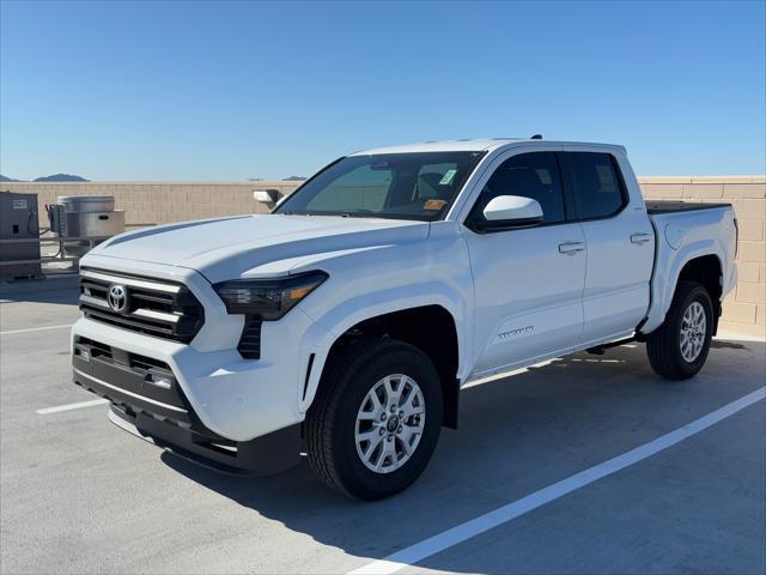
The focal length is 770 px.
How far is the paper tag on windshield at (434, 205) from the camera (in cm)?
468.8
